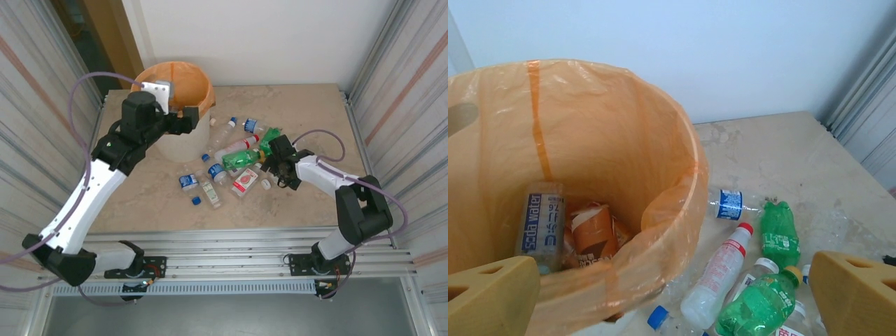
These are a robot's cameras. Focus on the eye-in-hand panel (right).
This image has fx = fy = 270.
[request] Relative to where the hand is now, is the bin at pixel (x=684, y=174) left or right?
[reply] right
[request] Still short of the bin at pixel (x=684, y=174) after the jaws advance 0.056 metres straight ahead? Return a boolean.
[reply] true
